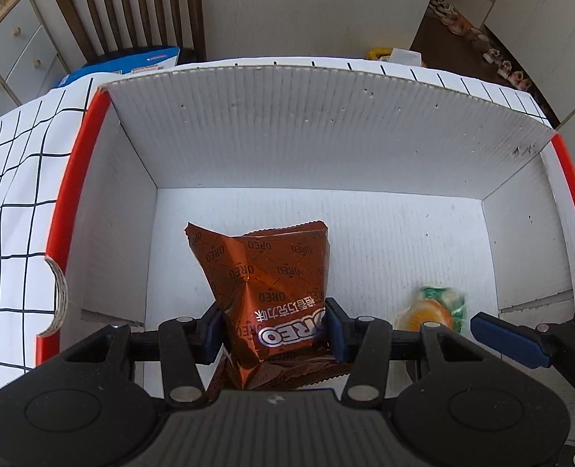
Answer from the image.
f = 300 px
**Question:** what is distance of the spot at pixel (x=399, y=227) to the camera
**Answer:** It's about 213 mm away.

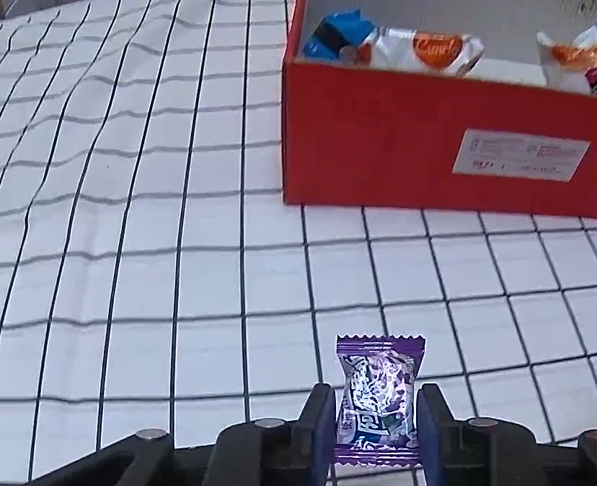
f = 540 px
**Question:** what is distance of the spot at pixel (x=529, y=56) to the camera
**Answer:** It's about 454 mm away.

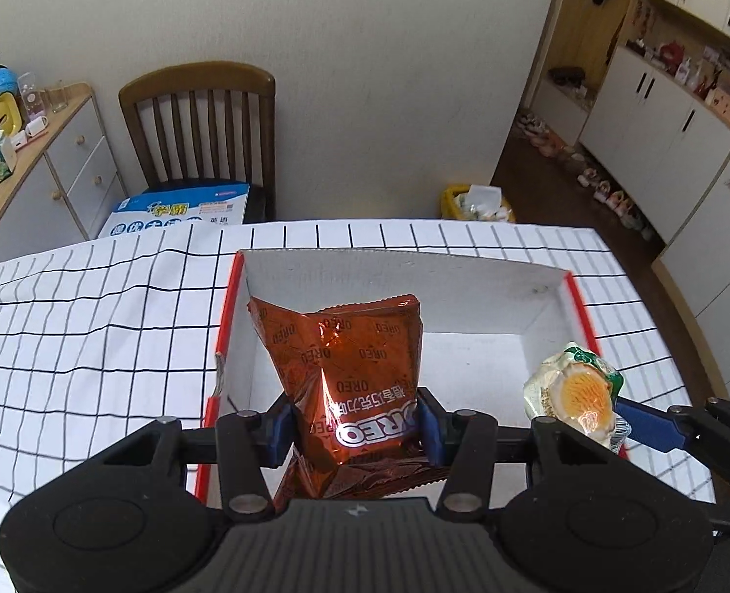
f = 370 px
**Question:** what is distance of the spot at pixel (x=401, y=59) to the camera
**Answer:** It's about 841 mm away.

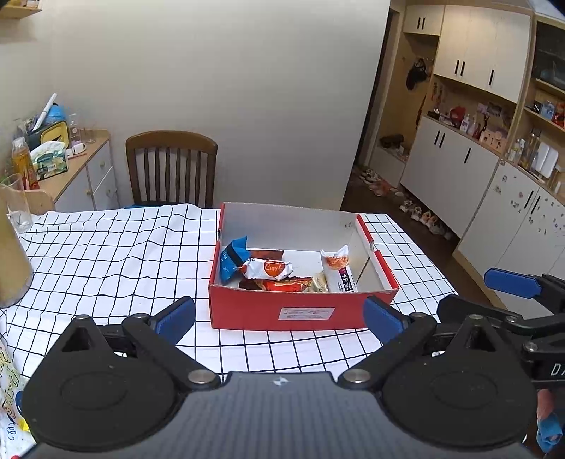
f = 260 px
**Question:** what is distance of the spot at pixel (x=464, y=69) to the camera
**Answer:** It's about 1490 mm away.

